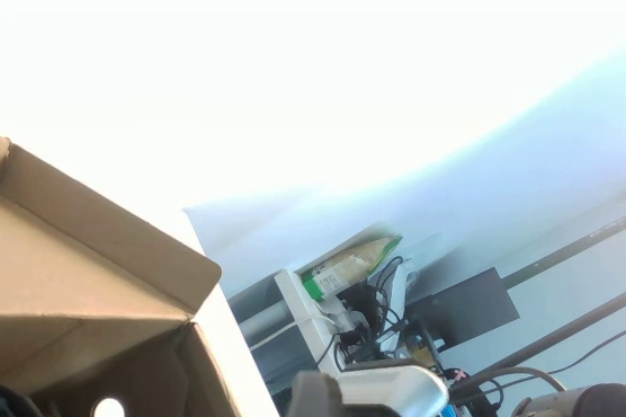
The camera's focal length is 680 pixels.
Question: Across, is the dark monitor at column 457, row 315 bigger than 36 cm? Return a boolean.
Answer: false

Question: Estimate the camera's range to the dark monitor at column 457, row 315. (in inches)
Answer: 83.0 in

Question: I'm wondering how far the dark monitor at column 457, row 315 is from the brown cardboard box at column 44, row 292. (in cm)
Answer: 189.7 cm

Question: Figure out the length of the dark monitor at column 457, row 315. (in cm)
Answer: 26.8 cm

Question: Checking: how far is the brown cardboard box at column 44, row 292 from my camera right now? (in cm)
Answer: 35.4 cm

